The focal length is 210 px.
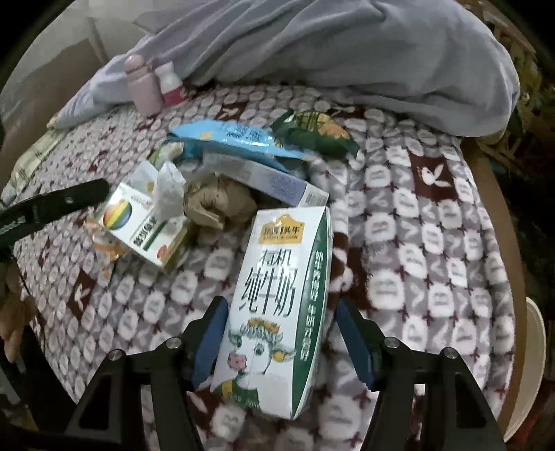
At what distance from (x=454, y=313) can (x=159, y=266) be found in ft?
0.758

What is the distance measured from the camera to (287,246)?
4.20 inches

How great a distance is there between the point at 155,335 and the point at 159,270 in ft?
0.203

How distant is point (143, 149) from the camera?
288mm

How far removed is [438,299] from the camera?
12.0 cm

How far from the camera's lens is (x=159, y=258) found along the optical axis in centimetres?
15.2

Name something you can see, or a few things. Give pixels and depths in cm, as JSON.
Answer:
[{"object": "flat pale box", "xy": [274, 180], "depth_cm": 14.0}, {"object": "pink bottle", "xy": [141, 87], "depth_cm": 28.8}, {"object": "patterned blanket", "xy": [416, 243], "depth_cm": 14.2}, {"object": "blue wrapper", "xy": [236, 139], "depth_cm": 15.5}, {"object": "white bottle", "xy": [170, 87], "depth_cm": 29.6}, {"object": "green snack bag", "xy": [312, 134], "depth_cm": 18.4}]

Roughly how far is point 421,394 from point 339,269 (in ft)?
0.362

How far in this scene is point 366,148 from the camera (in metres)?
0.194

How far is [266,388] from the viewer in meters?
0.077

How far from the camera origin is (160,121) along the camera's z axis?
0.315 metres

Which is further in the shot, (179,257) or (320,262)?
(179,257)

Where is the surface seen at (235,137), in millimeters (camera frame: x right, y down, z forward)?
(-36, -88, 155)

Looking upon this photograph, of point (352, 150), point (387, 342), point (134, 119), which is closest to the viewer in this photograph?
point (387, 342)

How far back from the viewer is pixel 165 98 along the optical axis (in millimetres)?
316

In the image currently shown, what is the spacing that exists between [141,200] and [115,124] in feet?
1.583

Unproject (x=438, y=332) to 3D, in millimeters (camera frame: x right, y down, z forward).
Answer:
(110, 60, 109)

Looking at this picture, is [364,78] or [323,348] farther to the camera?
[364,78]
